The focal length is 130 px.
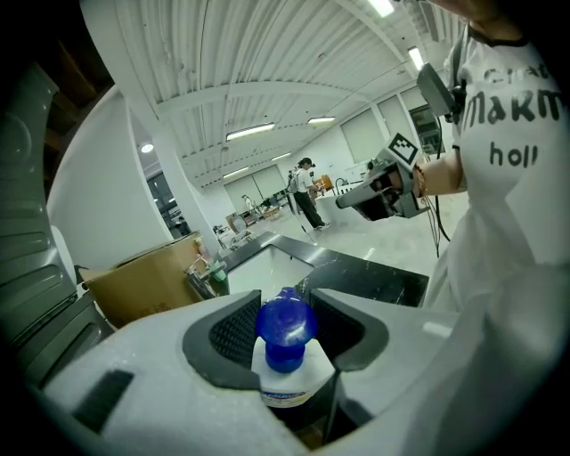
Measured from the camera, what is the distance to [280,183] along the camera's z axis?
564.9 cm

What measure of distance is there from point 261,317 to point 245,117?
352.4 cm

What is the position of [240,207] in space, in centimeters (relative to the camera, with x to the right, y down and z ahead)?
(-176.5, -64.4, 521.9)

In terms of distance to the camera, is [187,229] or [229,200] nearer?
[187,229]

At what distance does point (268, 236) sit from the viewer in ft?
3.08

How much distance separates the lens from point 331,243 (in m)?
2.18

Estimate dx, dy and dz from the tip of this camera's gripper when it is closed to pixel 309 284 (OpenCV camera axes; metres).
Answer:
(0.061, 0.119, 0.243)

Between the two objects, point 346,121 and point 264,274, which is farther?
point 346,121

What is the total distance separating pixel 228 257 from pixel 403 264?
1682 mm

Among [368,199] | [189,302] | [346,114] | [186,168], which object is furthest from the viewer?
[346,114]

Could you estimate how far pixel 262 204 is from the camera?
208.58 inches

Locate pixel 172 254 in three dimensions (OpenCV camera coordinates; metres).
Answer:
(-0.434, 0.121, 0.422)

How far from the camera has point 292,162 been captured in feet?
18.84

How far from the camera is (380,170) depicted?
0.717 ft

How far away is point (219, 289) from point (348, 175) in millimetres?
5678

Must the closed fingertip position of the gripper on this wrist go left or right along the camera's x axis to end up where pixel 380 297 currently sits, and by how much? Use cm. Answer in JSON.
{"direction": "right", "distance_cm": 18.5}

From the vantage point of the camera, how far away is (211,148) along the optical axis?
3070 mm

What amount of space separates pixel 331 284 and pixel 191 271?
477 millimetres

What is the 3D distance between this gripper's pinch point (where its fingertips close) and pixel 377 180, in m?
0.23

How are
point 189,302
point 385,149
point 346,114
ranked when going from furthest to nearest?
point 346,114, point 189,302, point 385,149

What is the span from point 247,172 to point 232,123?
2726mm

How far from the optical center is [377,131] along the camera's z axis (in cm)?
352.9

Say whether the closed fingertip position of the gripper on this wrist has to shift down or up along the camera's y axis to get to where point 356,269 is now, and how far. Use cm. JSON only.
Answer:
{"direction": "down", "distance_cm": 6.9}

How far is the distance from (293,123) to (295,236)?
11.524ft

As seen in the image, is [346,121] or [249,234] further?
[346,121]

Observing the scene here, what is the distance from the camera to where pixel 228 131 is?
2724 millimetres

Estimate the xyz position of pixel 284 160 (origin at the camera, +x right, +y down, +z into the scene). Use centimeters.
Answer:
(-1.5, -281.3, 572.8)
